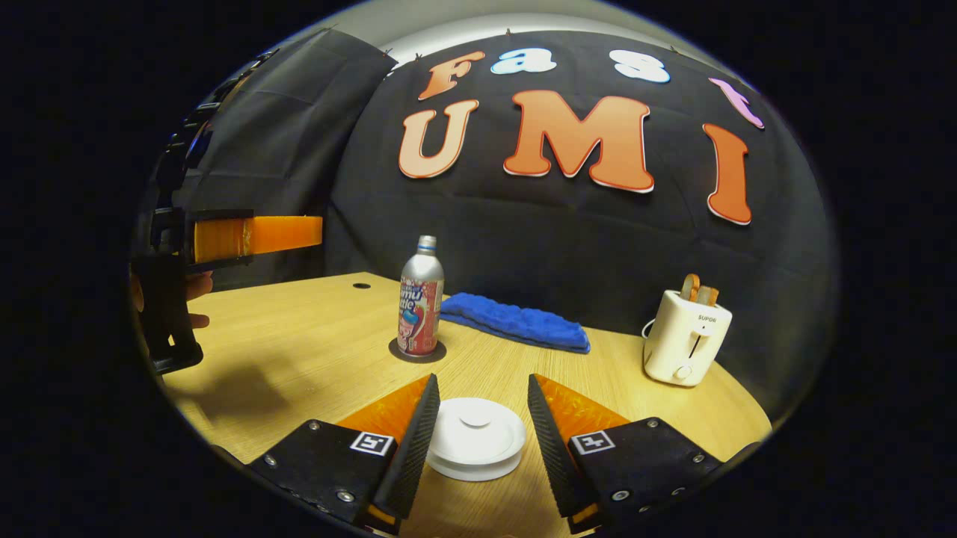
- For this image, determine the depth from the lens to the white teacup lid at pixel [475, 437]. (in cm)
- 13.2 cm
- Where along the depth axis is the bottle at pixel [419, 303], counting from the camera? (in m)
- 0.329 m
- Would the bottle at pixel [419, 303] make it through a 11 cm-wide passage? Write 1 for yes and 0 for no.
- 1
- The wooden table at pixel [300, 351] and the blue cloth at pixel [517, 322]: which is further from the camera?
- the blue cloth
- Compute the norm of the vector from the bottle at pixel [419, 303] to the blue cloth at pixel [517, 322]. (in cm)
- 25.4 cm
